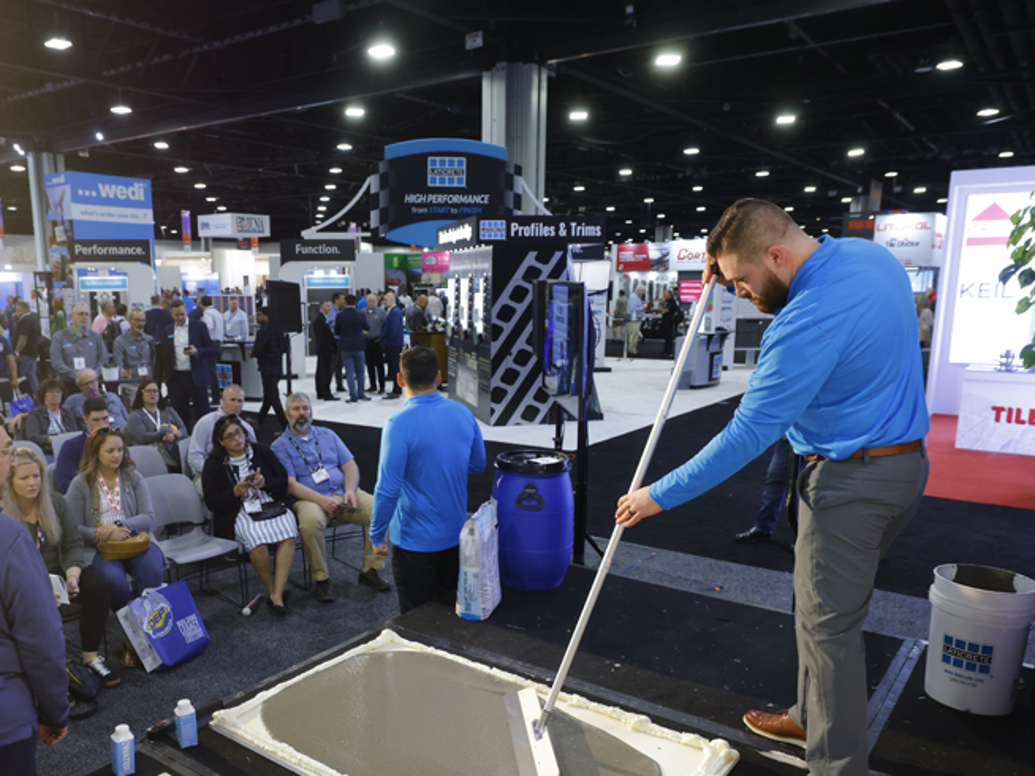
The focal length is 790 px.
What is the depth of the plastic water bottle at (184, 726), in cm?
247.1
